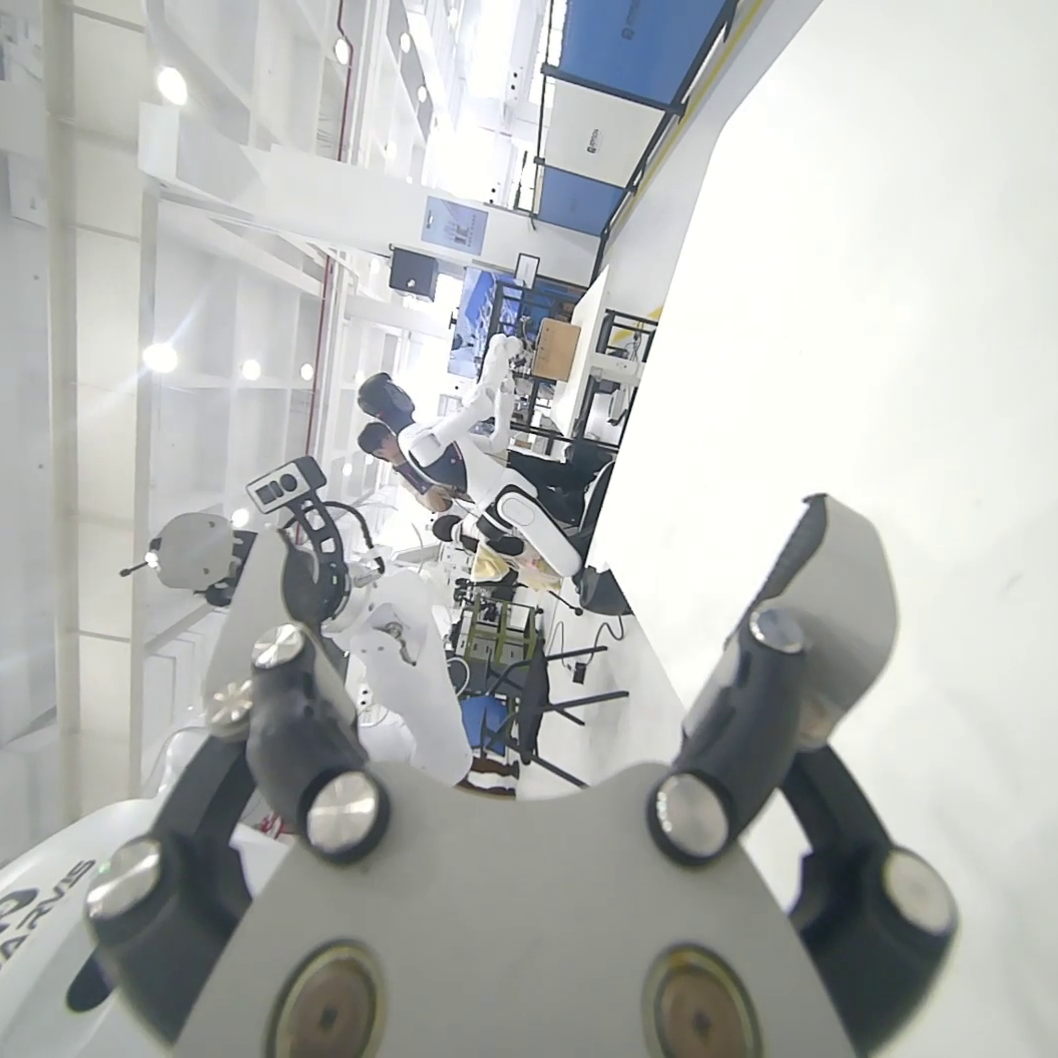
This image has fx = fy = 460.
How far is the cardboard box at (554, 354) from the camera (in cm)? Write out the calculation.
Actual size ≈ 22.5 cm
Edges: (549, 378), (562, 322)
Apparent size = √((562 − 549)² + (378 − 322)²) = 57 px
Distance = focal length × actual size / apparent size = 460 × 22.5 / 57 = 181.6 cm
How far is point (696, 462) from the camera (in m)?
0.432
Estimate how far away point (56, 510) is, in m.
3.095
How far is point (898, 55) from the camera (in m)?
0.279
